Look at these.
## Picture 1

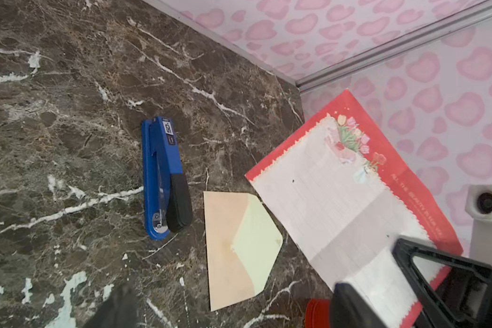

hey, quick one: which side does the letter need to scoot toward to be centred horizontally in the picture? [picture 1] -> left
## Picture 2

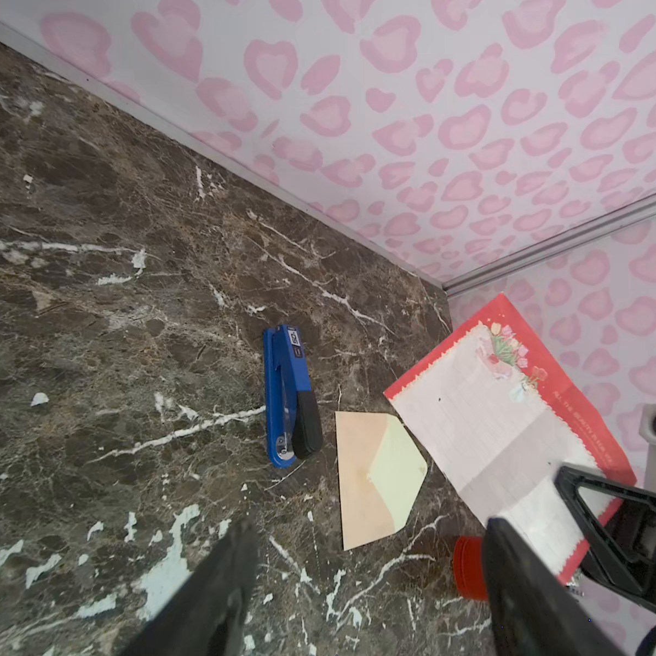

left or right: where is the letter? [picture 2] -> right
